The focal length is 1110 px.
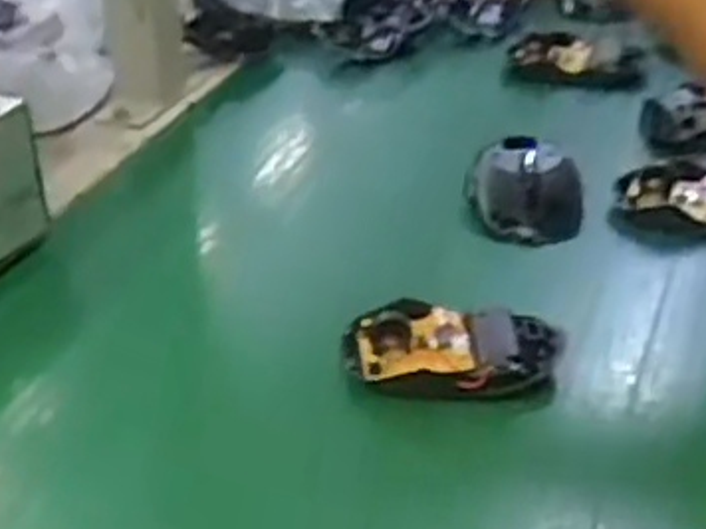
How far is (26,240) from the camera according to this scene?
59.0cm

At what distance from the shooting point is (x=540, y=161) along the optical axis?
0.650m

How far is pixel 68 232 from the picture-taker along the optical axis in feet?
2.050

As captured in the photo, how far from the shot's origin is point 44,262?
59.8cm

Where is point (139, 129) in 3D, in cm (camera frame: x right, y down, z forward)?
(-14.2, -8.9, 74.3)

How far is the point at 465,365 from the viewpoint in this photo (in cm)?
48.7

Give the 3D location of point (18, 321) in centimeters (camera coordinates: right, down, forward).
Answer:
(-17.7, 3.0, 57.3)

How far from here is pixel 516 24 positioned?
91.4cm

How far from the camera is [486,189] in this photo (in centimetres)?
61.9

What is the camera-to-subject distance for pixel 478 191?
24.30 inches

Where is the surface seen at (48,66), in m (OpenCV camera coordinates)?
(-0.215, -0.139, 0.784)

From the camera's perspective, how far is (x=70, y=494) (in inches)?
20.18
